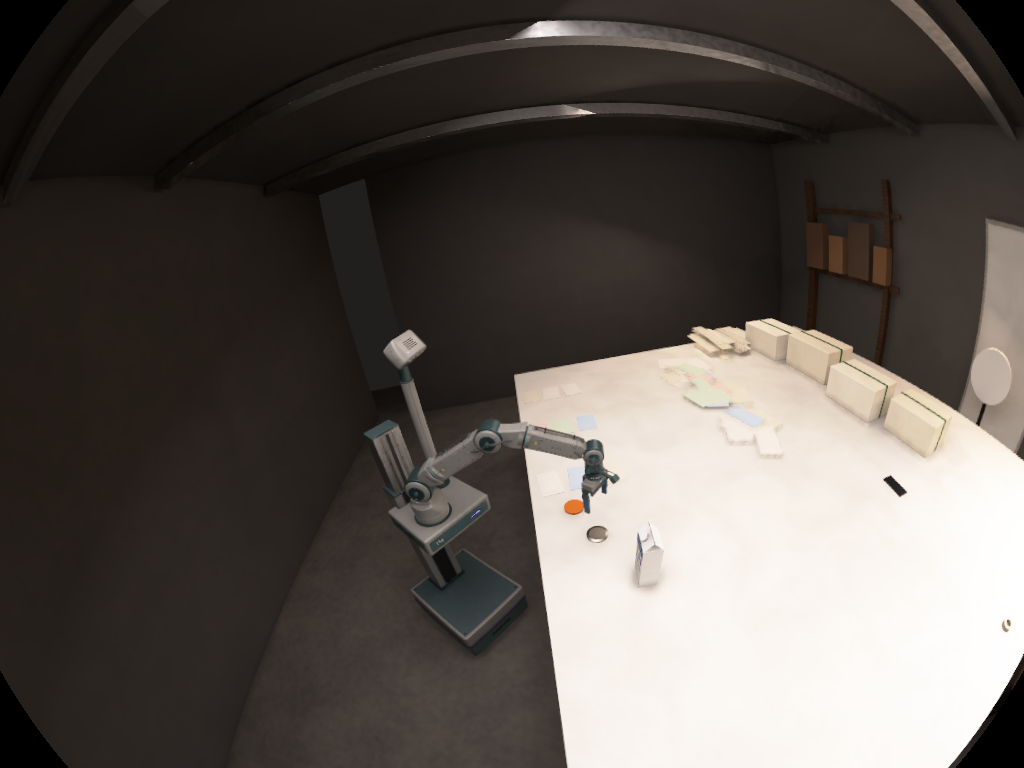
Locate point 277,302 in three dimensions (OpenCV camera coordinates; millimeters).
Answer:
(-2041, -709, 2555)

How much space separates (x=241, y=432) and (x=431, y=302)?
8.229ft

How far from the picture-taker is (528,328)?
159.63 inches

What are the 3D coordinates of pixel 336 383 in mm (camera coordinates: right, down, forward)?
(-1889, -5, 3488)

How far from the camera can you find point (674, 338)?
4.175 m

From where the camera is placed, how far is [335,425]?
3.313 metres

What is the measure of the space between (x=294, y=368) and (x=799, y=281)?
597.6cm

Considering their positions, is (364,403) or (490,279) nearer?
(490,279)

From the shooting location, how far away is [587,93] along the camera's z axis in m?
2.009

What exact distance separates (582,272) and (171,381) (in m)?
3.896

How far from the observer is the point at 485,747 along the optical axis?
3.274ft

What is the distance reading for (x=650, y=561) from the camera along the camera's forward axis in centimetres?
97.1

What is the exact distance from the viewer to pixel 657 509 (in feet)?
4.466

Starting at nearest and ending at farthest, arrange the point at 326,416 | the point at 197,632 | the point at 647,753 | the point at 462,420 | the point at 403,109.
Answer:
the point at 647,753, the point at 197,632, the point at 403,109, the point at 326,416, the point at 462,420

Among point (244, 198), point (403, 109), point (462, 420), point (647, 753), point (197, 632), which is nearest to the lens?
point (647, 753)

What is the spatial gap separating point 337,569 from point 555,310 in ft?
11.128

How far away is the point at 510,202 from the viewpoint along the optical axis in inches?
137.03

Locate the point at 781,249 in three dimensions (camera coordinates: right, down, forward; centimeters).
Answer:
(377.5, -188.4, 369.4)

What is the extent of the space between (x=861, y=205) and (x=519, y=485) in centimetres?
463.2

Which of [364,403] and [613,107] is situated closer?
[613,107]

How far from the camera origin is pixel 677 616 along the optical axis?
2.925ft

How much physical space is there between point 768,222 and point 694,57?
3.280 metres

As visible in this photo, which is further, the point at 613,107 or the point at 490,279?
the point at 490,279
